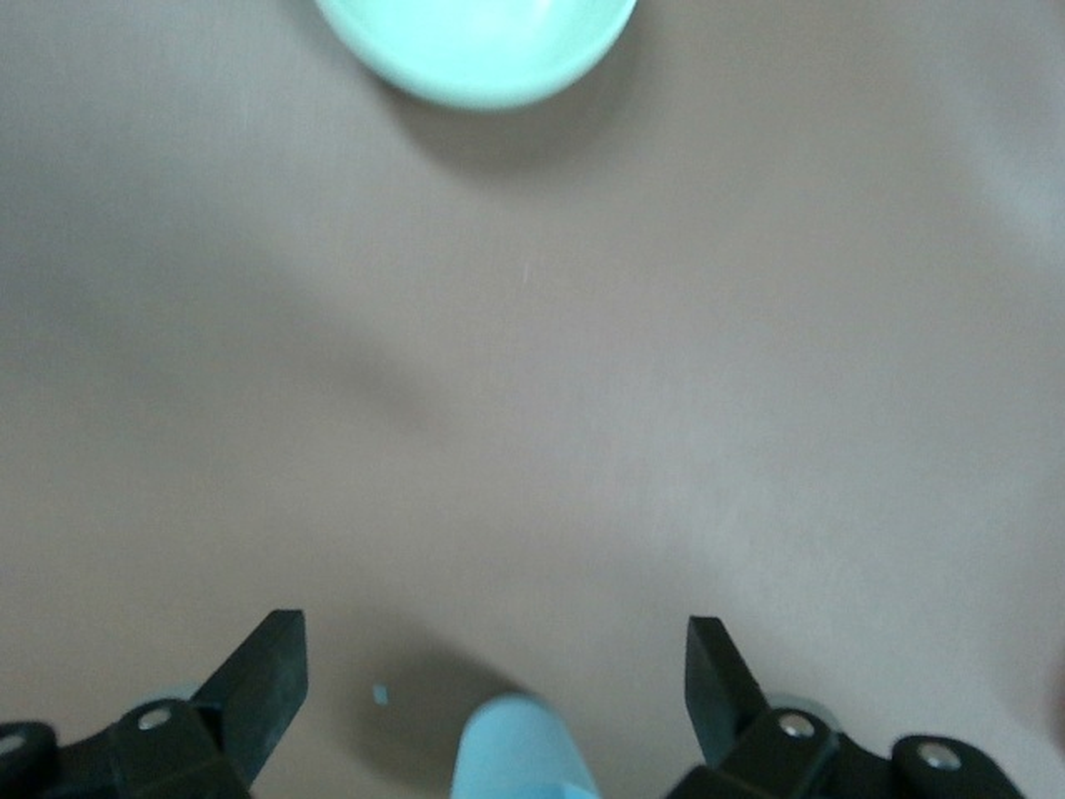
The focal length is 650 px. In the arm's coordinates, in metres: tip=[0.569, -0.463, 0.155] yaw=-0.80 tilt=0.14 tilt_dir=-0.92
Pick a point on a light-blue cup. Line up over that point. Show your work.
Light-blue cup: pixel (520, 753)
Spot straight below the gripper: (472, 498)
Offset right in the picture ≈ 0.016 m
Offset up in the picture ≈ -0.105 m
Picture right, in the arm's axes = (cos(yaw), sin(yaw)) = (cos(-0.80), sin(-0.80)) = (0.697, -0.717)
Picture up, in the arm's axes = (-sin(yaw), cos(yaw)) = (0.717, 0.697)
Move = offset right · picture right + offset up · picture up = 0.016 · (0.697, -0.717) + (-0.105) · (0.717, 0.697) = (-0.064, -0.085) m
New position = tip + move = (0.569, -0.463) + (-0.064, -0.085) = (0.505, -0.548) m
Length of the move = √((-0.064)² + (-0.085)²) = 0.106 m
Lined up already (within 0.02 m)? 0.106 ≥ 0.02, so no
